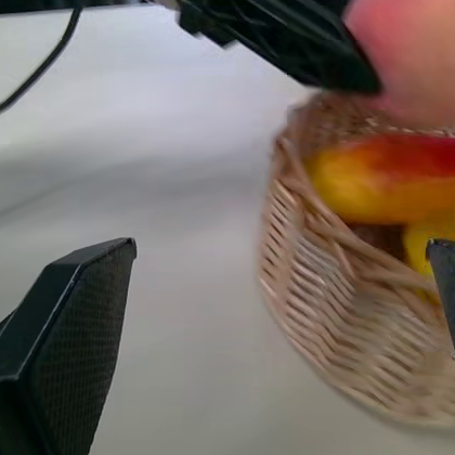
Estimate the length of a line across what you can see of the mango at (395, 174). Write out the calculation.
True size: about 4.9 cm
Edges: (395, 133), (395, 223)
Size in the image = 223 - 133 = 90 px
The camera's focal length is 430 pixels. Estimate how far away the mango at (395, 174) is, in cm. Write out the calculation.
Distance from the camera = focal length * true size / size in the image = 430 * 4.9 / 90 = 23.4 cm
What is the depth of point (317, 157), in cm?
23.8
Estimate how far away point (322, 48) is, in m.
0.152
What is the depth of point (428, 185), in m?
0.221
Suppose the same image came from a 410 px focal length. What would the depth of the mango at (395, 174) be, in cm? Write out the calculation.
Distance from the camera = focal length * true size / size in the image = 410 * 4.9 / 90 = 22.3 cm
